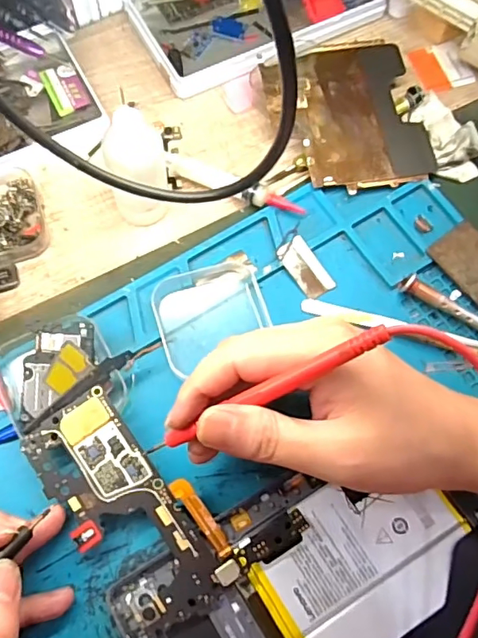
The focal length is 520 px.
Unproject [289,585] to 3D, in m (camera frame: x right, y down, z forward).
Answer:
(0.025, 0.135, 0.257)

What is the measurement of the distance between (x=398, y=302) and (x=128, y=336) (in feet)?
0.54

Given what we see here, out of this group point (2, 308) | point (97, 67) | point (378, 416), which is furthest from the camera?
point (97, 67)

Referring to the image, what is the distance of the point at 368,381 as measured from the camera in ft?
0.70

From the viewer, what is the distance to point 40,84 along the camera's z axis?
14.91 inches

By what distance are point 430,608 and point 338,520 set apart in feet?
0.19

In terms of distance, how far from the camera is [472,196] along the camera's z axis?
36.6cm

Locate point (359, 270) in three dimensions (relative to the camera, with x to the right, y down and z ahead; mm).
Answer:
(75, -28, 336)

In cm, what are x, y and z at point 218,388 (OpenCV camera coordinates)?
(-0.9, 3.2, 22.9)

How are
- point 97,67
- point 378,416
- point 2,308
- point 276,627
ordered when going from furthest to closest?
point 97,67, point 2,308, point 276,627, point 378,416

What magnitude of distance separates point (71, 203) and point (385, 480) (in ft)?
0.86

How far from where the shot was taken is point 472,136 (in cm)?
37.3

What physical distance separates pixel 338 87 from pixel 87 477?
30.4 centimetres

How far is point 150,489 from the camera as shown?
0.26 meters

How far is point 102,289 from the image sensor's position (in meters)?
0.33

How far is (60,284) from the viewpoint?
1.074 feet

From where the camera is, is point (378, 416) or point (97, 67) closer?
point (378, 416)

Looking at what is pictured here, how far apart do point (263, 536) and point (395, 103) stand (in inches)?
11.78

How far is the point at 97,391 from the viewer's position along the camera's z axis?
0.898 ft

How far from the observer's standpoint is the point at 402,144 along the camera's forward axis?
0.37m

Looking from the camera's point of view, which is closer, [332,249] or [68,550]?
[68,550]

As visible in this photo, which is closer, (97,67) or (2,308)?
(2,308)

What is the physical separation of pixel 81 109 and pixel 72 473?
9.98 inches
